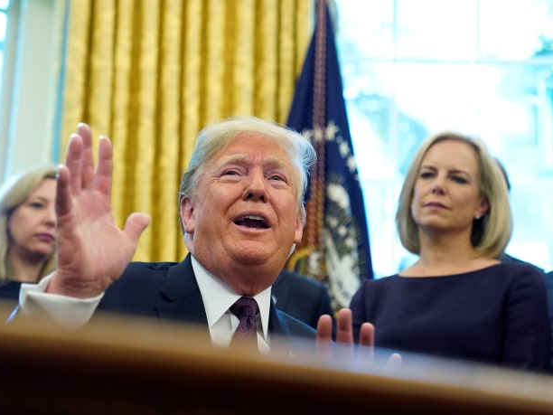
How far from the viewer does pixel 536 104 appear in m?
6.08

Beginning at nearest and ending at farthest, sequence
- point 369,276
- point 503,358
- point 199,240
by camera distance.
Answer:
point 199,240 < point 503,358 < point 369,276

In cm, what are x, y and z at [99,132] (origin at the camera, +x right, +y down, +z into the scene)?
(-93, -39, 541)

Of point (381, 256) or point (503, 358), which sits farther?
point (381, 256)

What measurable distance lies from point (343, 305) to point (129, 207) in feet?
4.07

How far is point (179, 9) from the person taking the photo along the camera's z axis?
5.68 metres

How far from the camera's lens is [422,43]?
6206mm

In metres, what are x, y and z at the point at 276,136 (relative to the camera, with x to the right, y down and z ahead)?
(0.00, -0.19, 2.75)

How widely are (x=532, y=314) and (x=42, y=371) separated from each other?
259cm

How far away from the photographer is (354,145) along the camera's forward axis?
6.00m

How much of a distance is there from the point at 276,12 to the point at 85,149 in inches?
155

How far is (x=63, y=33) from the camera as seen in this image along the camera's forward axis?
5596 mm

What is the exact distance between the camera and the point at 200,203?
267cm

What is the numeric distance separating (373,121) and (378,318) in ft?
9.20

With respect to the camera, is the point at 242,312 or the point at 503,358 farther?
the point at 503,358

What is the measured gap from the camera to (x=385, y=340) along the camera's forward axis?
3224 mm

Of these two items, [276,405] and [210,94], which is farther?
[210,94]

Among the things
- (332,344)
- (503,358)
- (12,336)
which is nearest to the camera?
(12,336)

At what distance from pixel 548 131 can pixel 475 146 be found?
2489 millimetres

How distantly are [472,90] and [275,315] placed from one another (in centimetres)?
387

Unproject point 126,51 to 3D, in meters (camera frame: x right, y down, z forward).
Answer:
(-0.81, -0.84, 5.58)

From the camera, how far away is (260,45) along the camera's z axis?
226 inches

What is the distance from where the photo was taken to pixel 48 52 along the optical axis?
5.77 meters
